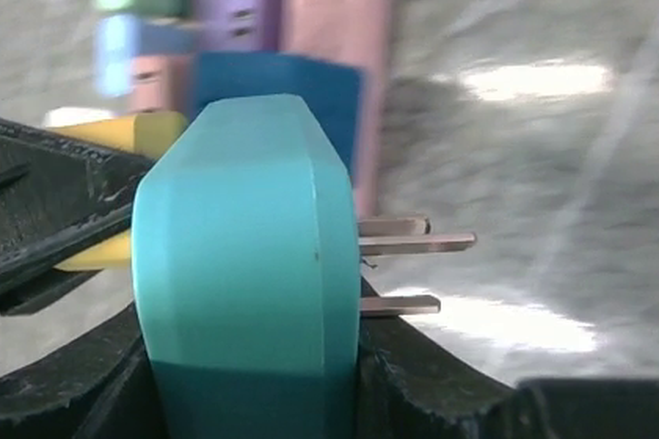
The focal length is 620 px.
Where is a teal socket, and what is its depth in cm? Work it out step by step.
Location: (239, 232)
Edge pixels: (143, 335), (358, 335)
Span in the image = 358 - 143 = 215 px
Actual span: about 3.0 cm
Depth = focal length * actual span / span in the image = 620 * 3.0 / 215 = 8.7 cm
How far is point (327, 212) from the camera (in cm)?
8.4
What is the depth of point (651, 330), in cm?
25.0
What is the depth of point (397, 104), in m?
0.31
